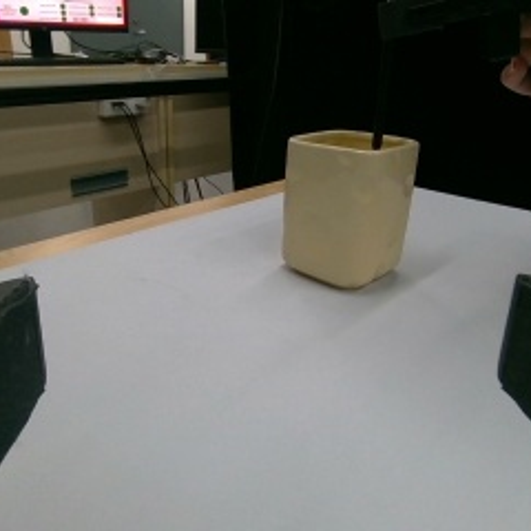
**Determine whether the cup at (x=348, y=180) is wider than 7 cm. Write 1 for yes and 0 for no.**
1

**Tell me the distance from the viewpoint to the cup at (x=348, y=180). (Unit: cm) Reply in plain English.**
Its depth is about 33.8 cm.

